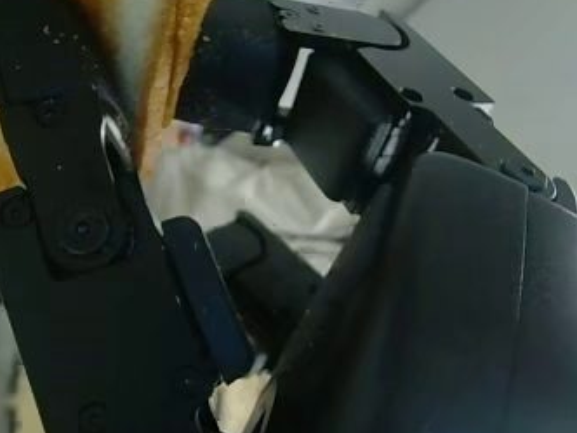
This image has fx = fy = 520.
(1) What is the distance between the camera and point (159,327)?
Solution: 7.1 cm
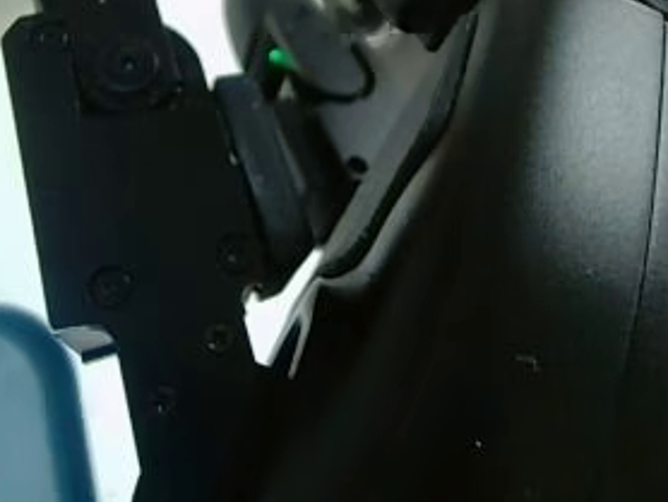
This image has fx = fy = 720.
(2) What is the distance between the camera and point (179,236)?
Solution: 7.4 cm
